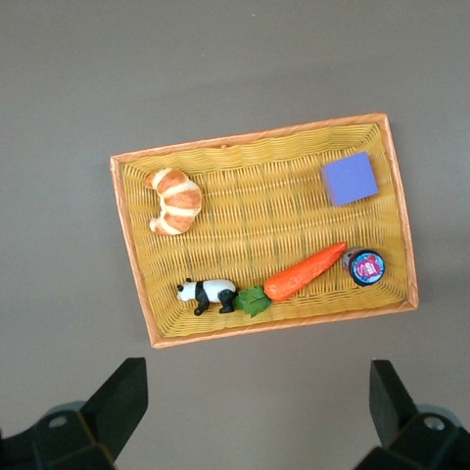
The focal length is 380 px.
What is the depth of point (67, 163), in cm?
58.9
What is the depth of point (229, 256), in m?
0.60
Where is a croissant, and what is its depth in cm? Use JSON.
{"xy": [179, 193], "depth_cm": 54.3}
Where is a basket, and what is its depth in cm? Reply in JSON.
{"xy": [266, 215], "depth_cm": 59.2}
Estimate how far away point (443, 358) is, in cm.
61.1
